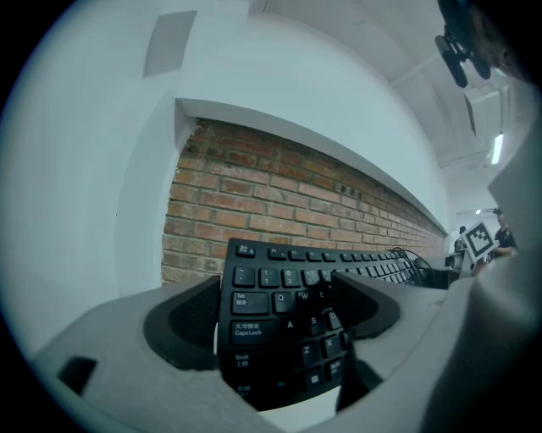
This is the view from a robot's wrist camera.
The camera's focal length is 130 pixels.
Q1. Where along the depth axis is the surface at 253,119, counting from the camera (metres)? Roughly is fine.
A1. 0.37 metres, roughly.

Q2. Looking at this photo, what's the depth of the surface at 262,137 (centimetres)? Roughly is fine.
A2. About 48 centimetres from the camera.

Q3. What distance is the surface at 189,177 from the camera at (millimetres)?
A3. Looks like 398 millimetres.

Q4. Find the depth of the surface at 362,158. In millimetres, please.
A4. I'd say 465 millimetres.

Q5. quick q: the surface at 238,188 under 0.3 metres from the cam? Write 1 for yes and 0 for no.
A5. 0

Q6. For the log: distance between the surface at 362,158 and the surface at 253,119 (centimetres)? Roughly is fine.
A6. Best guess: 47 centimetres.

